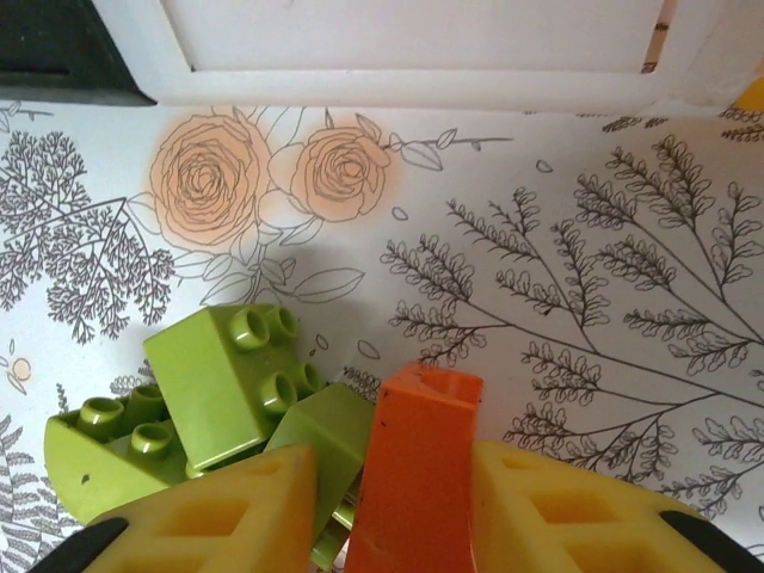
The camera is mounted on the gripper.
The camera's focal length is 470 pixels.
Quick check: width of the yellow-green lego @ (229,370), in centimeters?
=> Roughly 3.3 centimeters
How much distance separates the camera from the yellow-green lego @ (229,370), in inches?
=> Roughly 3.9 inches
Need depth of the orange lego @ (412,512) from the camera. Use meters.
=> Roughly 0.087 meters
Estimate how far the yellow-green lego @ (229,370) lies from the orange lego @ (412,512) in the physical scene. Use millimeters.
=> Roughly 47 millimeters
